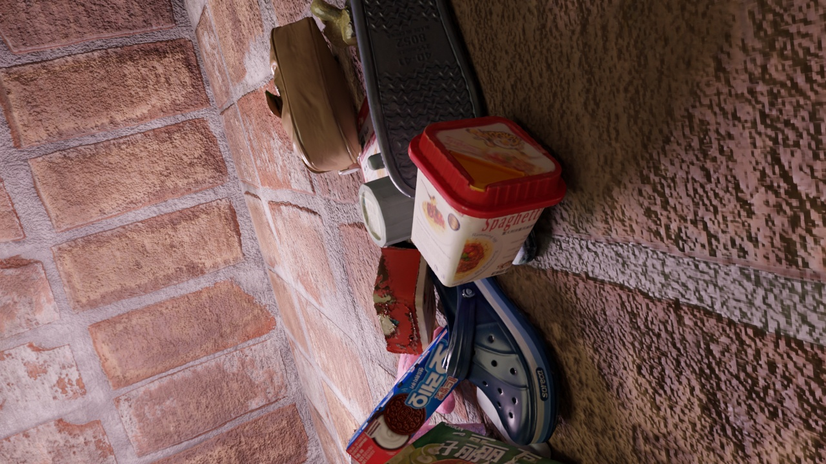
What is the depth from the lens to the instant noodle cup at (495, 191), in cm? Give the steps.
Opposite edges: (486, 116), (486, 278)
True span across the view ~ 14.6 cm
Span in pixels = 278 - 116 = 162 px
Focal length ~ 590 px
Distance = focal length * true span / span in pixels = 590 * 14.6 / 162 = 53.2 cm
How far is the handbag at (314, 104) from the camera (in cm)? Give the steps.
Opposite edges: (284, 25), (334, 170)
True span across the view ~ 20.9 cm
Span in pixels = sqrt((334 - 284)**2 + (170 - 25)**2) = 153 px
Distance = focal length * true span / span in pixels = 590 * 20.9 / 153 = 80.6 cm
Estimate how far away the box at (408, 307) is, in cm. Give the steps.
Opposite edges: (402, 247), (405, 353)
True span across the view ~ 14.4 cm
Span in pixels = sqrt((405 - 402)**2 + (353 - 247)**2) = 106 px
Distance = focal length * true span / span in pixels = 590 * 14.4 / 106 = 80.2 cm
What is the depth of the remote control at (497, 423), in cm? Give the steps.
Opposite edges: (476, 398), (550, 458)
True span across the view ~ 11.9 cm
Span in pixels = sqrt((550 - 476)**2 + (458 - 398)**2) = 95 px
Distance = focal length * true span / span in pixels = 590 * 11.9 / 95 = 73.9 cm
